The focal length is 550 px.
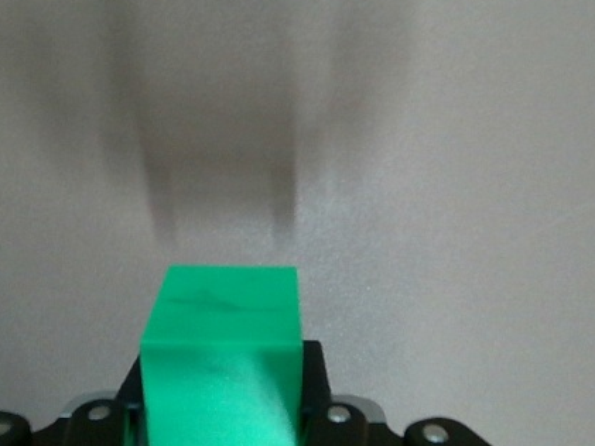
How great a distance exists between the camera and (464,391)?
9.19 inches

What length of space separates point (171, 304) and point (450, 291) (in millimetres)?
123

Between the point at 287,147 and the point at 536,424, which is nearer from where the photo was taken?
the point at 287,147

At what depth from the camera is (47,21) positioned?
167mm

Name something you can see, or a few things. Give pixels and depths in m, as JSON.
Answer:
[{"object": "green cube", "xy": [225, 373], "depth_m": 0.116}]

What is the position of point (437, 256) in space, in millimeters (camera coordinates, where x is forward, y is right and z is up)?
(207, 52, -12)

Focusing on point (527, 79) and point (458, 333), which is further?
point (458, 333)

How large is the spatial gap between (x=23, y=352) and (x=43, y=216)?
0.066 meters

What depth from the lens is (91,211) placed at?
0.638 ft

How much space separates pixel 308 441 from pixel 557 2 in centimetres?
14.9

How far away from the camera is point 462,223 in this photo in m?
0.202

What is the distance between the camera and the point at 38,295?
0.211m

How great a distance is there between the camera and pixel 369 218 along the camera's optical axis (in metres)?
0.200

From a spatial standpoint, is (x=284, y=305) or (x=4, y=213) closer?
(x=284, y=305)

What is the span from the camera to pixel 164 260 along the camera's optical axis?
8.09 inches

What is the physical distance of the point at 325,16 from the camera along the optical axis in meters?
0.170

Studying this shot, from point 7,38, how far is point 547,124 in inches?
7.13

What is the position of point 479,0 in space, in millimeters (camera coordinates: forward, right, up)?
(169, 57, 69)
